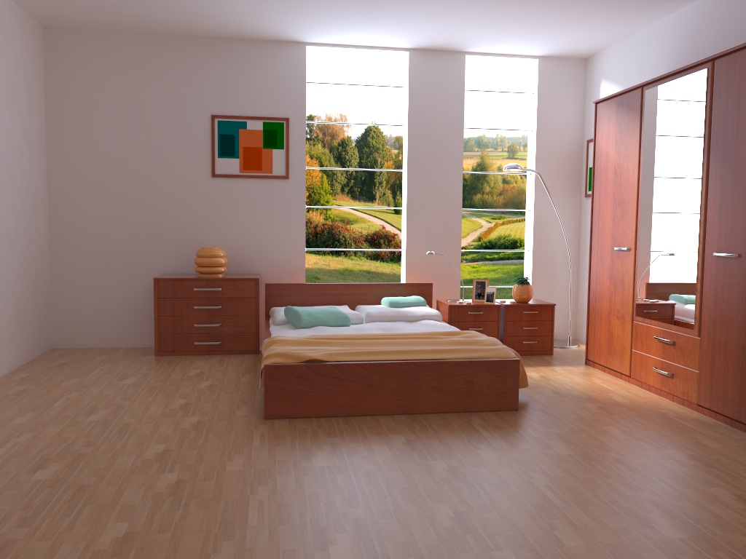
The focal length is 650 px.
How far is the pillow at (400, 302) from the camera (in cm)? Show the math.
Edges: (380, 303), (425, 301)
Physical size ≈ 37.0 cm
Size in the image = sqrt((425 - 380)^2 + (303 - 301)^2) = 45 px
Depth = focal length * physical size / size in the image = 650 * 37.0 / 45 = 534.4 cm
